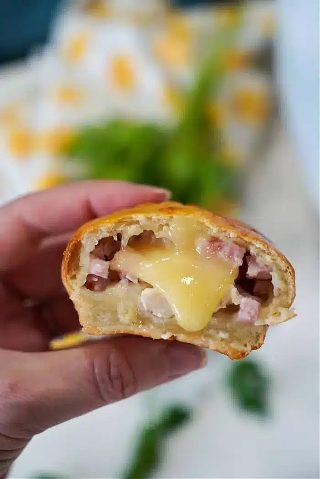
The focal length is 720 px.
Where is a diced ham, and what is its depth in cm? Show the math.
Position in the image: (221, 250)
Edges: (196, 243), (243, 255)
Span in the image = sqrt((243 - 196)^2 + (255 - 243)^2) = 49 px
Real span ≈ 1.6 cm
Depth = focal length * real span / span in the image = 720 * 1.6 / 49 = 23.5 cm
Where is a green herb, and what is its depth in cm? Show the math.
Position in the image: (168, 147)
Edges: (86, 176), (217, 129)
Span in the image = sqrt((217 - 86)^2 + (176 - 129)^2) = 139 px
Real span ≈ 8.0 cm
Depth = focal length * real span / span in the image = 720 * 8.0 / 139 = 41.4 cm
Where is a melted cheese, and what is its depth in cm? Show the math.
Position in the image: (182, 274)
Edges: (128, 246), (220, 301)
Span in the image = sqrt((220 - 128)^2 + (301 - 246)^2) = 107 px
Real span ≈ 3.6 cm
Depth = focal length * real span / span in the image = 720 * 3.6 / 107 = 24.2 cm
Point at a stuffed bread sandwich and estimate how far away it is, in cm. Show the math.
Position in the image: (178, 278)
Edges: (63, 261), (293, 296)
Span in the image = sqrt((293 - 63)^2 + (296 - 261)^2) = 233 px
Real span ≈ 7.9 cm
Depth = focal length * real span / span in the image = 720 * 7.9 / 233 = 24.4 cm
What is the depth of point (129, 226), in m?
0.242
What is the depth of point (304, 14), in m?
0.366
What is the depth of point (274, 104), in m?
0.448
